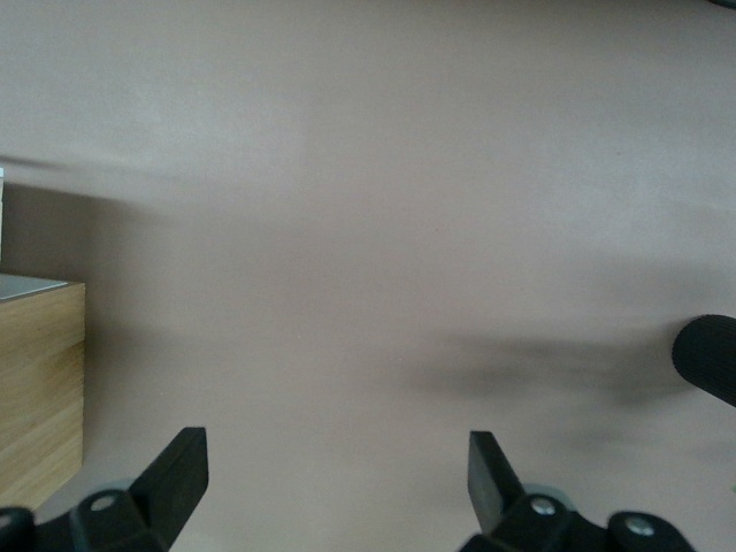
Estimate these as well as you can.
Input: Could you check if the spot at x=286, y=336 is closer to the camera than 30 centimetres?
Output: no
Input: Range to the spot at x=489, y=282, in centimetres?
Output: 56.0 centimetres
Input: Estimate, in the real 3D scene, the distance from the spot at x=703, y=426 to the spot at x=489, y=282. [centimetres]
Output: 35.3 centimetres
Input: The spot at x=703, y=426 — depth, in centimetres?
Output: 58.8 centimetres
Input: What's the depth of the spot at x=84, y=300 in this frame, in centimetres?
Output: 55.8 centimetres
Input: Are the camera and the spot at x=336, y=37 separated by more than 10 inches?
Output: yes
